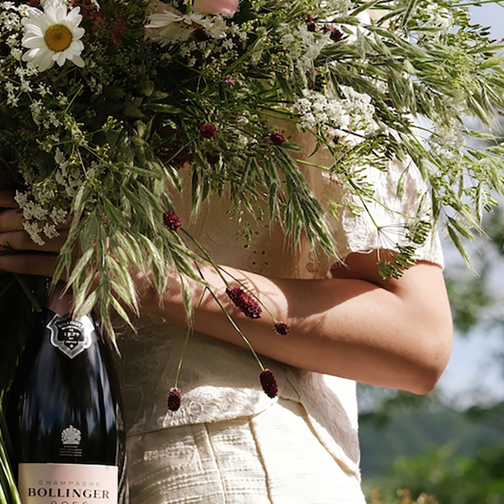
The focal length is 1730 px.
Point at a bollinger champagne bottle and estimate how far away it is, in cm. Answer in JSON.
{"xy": [69, 438], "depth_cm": 134.8}
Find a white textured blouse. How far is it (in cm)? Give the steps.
Position in the image: (236, 367)
Edges: (130, 433), (417, 173)
Apparent span = √((417 − 130)² + (433 − 173)²) = 387 px
Actual span ≈ 32.1 cm
Depth = focal length × actual span / apparent span = 1730 × 32.1 / 387 = 143.5 cm
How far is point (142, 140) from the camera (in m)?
1.31
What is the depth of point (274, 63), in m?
1.33
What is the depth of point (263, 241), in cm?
150.1
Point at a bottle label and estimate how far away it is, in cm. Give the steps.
Position in the image: (68, 494)
Edges: (19, 487), (115, 500)
Apparent span = √((115 − 19)² + (500 − 487)²) = 97 px
Actual span ≈ 7.5 cm
Depth = focal length × actual span / apparent span = 1730 × 7.5 / 97 = 133.8 cm
